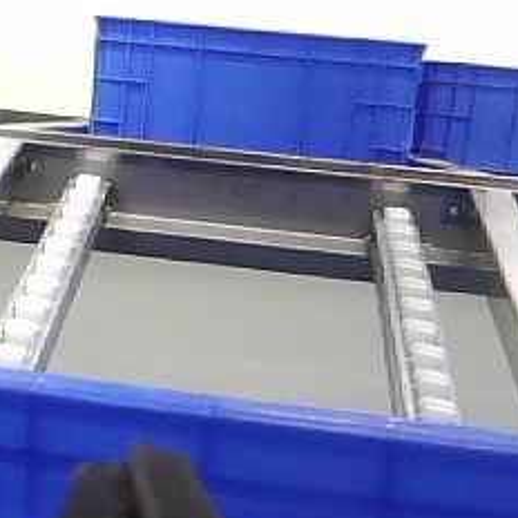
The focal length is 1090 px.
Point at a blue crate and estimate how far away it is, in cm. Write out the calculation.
Position in the image: (320, 97)
Endpoints: (96, 76), (414, 104)
Size in the image = √((414 - 96)² + (104 - 76)²) = 319 px
Real size ≈ 38.1 cm
Depth = focal length × real size / size in the image = 1090 × 38.1 / 319 = 130.2 cm
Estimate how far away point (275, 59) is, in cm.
130.2
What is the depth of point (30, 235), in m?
1.03
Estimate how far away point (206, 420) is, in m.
0.41
